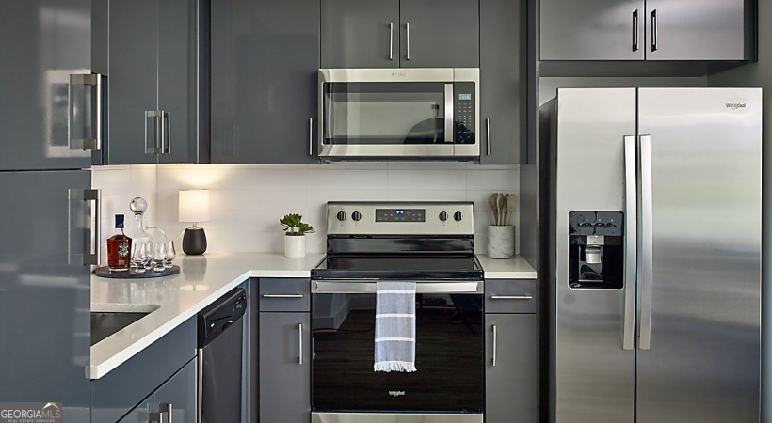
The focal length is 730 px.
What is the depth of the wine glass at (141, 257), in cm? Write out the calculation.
Opposite edges: (142, 242), (141, 273)
Actual span ~ 12.4 cm
Span in the image = sqrt((142 - 141)**2 + (273 - 242)**2) = 31 px
Distance from the camera = focal length * actual span / span in the image = 730 * 12.4 / 31 = 292.0 cm
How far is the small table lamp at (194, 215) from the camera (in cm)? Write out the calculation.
Opposite edges: (194, 189), (194, 255)
Actual span ~ 32.8 cm
Span in the image = 255 - 189 = 66 px
Distance from the camera = focal length * actual span / span in the image = 730 * 32.8 / 66 = 362.8 cm
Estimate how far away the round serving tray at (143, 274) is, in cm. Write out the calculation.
Opposite edges: (92, 272), (179, 271)
Actual span ~ 33.5 cm
Span in the image = sqrt((179 - 92)**2 + (272 - 271)**2) = 87 px
Distance from the camera = focal length * actual span / span in the image = 730 * 33.5 / 87 = 281.1 cm
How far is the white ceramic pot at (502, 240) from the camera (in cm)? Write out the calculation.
Opposite edges: (500, 225), (500, 259)
Actual span ~ 16.2 cm
Span in the image = 259 - 225 = 34 px
Distance from the camera = focal length * actual span / span in the image = 730 * 16.2 / 34 = 347.8 cm
